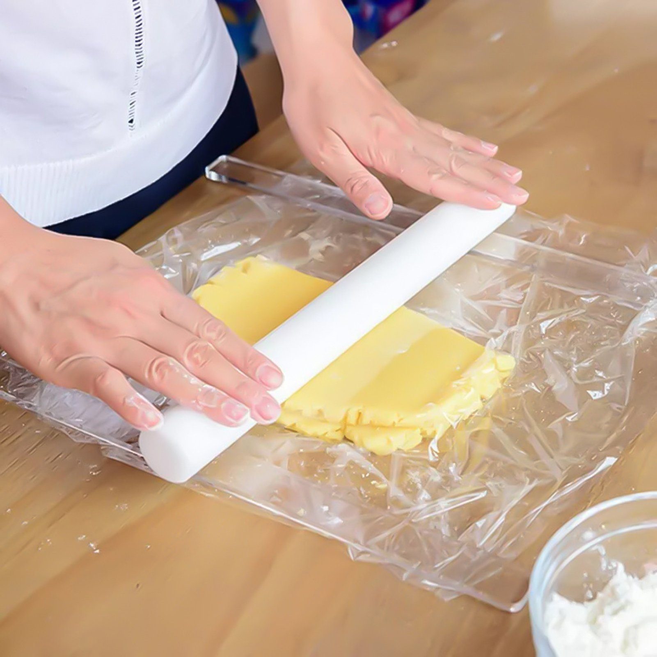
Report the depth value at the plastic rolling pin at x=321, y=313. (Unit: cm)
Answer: 81.7
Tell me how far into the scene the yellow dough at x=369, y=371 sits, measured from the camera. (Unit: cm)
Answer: 81.2
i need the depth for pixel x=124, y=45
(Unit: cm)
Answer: 93.5
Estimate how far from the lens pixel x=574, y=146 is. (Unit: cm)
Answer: 102.2
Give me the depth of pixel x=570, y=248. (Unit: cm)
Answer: 91.5
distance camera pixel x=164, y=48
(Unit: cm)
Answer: 96.8
